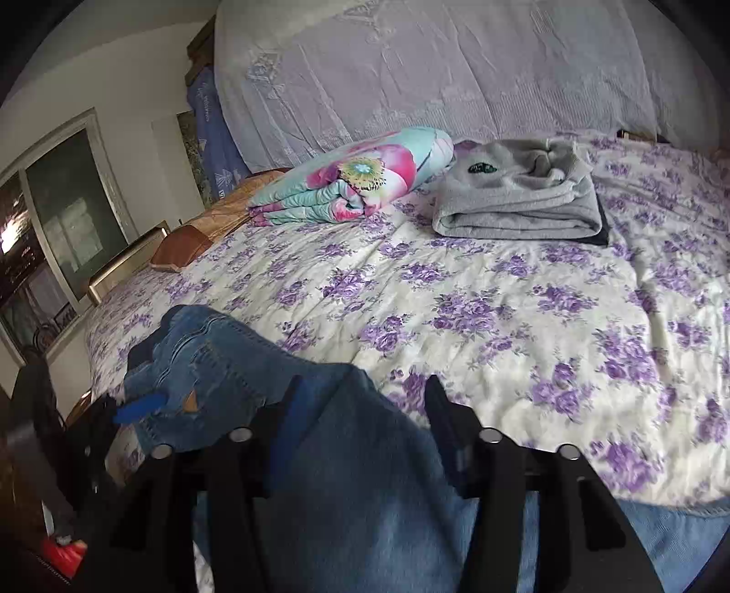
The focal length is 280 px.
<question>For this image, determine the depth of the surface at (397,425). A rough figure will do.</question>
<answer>approximately 14 cm</answer>
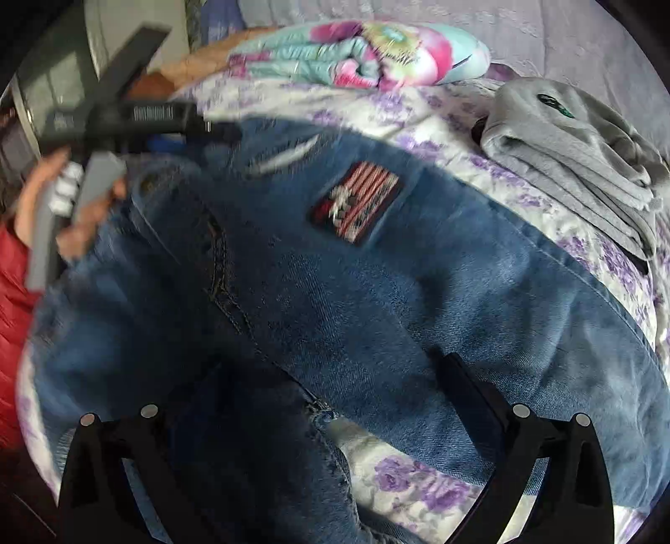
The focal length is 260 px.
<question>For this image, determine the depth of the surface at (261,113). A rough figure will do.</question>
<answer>approximately 24 cm</answer>
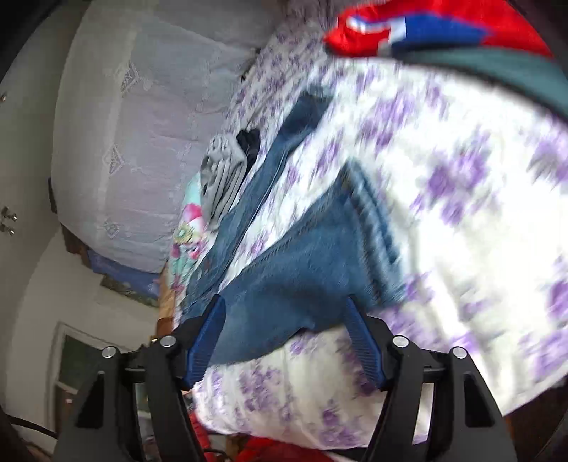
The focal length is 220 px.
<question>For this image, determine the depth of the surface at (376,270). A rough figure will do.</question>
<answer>approximately 12 cm</answer>
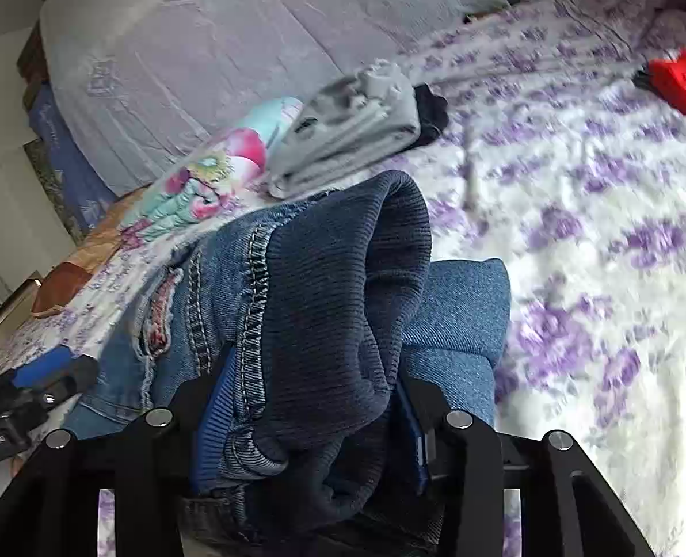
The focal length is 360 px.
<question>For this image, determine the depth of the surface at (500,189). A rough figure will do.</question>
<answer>approximately 27 cm</answer>
